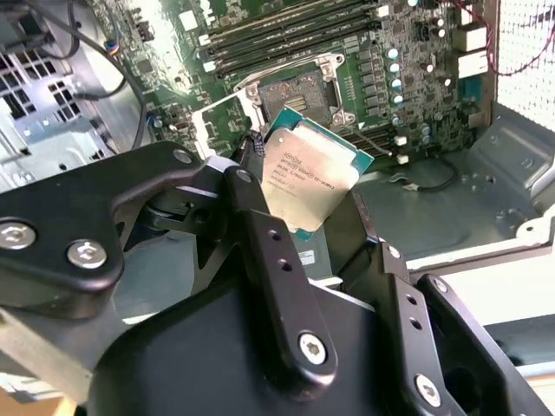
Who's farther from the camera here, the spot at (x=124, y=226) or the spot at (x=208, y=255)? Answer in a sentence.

Of the spot at (x=124, y=226) and the spot at (x=208, y=255), the one sitting further away is the spot at (x=208, y=255).

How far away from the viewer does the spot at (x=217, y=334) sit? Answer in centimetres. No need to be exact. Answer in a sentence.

The z-distance from the camera to the spot at (x=217, y=334) is 7 cm.

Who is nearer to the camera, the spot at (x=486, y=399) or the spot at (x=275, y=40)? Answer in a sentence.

Of the two, the spot at (x=486, y=399) and the spot at (x=275, y=40), the one nearest the camera is the spot at (x=486, y=399).

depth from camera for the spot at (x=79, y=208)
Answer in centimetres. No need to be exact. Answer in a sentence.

The depth of the spot at (x=79, y=208) is 7 cm.

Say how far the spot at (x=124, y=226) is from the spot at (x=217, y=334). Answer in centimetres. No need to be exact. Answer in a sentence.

The distance separating the spot at (x=124, y=226) and the spot at (x=217, y=334) is roughly 4 cm.

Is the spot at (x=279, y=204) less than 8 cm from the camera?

nope

